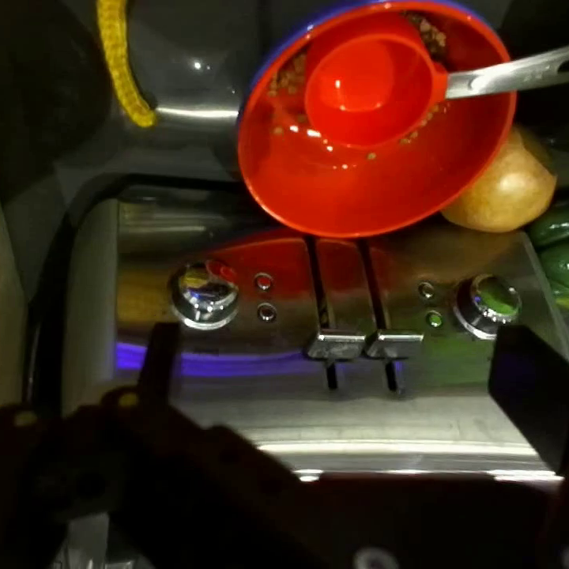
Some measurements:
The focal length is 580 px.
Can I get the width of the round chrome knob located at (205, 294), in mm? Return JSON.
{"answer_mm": 34}
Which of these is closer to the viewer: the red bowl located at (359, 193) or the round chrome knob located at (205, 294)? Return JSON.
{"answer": "round chrome knob"}
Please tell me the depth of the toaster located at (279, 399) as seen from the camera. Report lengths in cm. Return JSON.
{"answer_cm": 28}
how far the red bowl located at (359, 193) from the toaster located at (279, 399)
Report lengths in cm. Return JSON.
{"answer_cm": 14}
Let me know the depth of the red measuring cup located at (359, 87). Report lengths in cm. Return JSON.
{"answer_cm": 30}
